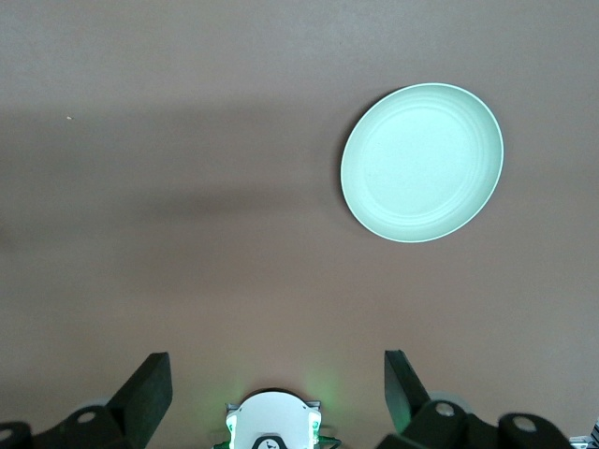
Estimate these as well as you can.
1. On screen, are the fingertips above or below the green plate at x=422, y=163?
below
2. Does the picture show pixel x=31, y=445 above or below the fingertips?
below
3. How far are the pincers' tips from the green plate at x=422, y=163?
41.9 cm
